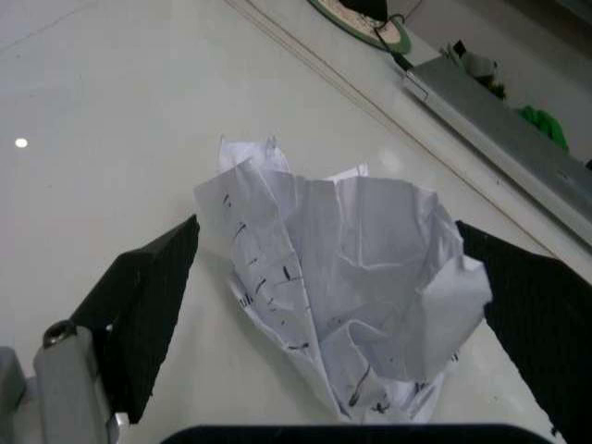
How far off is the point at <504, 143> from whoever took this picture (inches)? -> Around 13 inches
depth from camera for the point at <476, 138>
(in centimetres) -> Around 34 centimetres
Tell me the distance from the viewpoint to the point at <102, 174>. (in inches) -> Around 6 inches
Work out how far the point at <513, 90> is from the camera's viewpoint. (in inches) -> Around 70 inches
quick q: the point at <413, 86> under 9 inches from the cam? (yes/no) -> No
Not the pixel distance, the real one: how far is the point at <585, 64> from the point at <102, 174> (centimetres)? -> Around 224 centimetres
